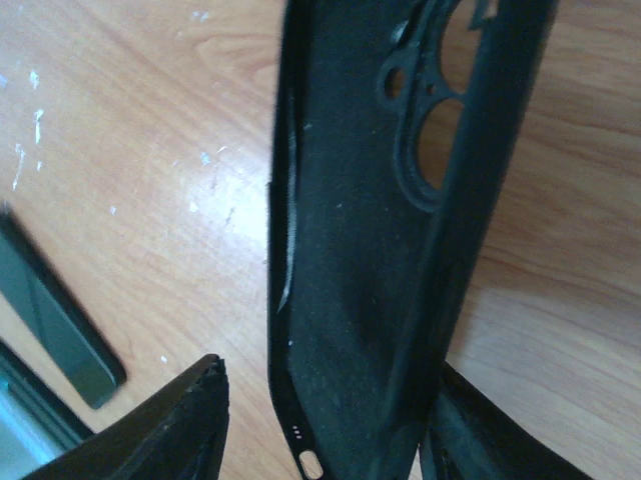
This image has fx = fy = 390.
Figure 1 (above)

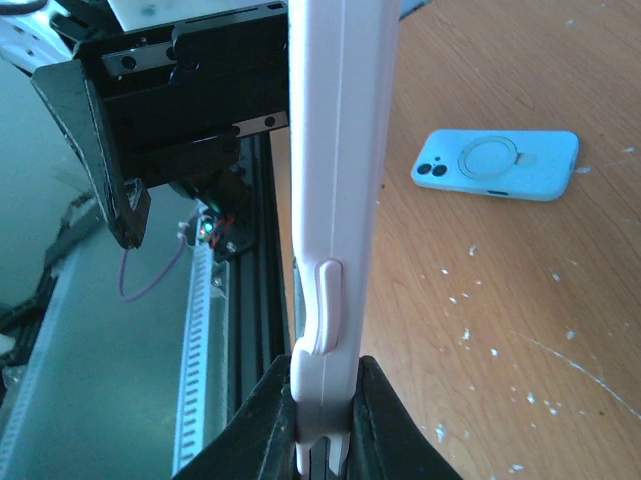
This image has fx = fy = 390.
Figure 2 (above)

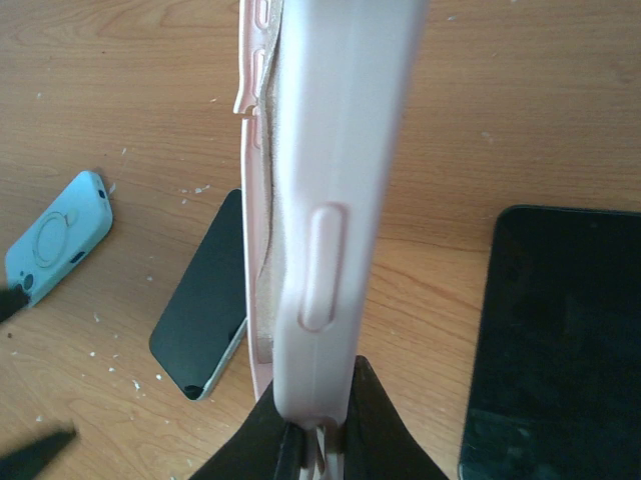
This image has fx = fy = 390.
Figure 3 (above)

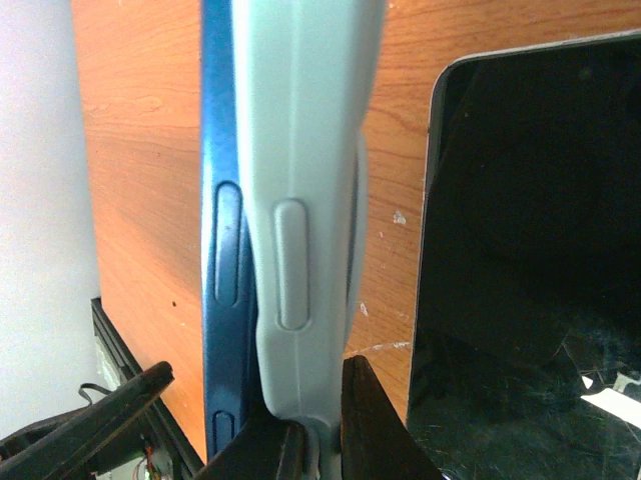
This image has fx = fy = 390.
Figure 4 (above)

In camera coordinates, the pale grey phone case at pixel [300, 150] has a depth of 0.04 m.
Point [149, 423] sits 0.46 m from the camera.
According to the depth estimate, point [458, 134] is 0.12 m from the camera.
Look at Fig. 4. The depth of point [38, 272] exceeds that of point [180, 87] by 0.35 m.
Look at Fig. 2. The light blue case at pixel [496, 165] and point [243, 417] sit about 0.39 m from each other.
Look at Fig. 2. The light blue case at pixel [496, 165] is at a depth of 0.39 m.
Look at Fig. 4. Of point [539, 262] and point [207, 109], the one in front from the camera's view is point [207, 109].
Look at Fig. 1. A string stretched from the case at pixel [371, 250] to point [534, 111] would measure 0.05 m.
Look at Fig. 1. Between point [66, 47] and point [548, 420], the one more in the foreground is point [548, 420].
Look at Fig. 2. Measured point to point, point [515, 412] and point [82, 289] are 0.72 m apart.
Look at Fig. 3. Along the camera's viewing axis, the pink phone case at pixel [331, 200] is 0.05 m out.
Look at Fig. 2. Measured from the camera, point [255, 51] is 0.17 m away.
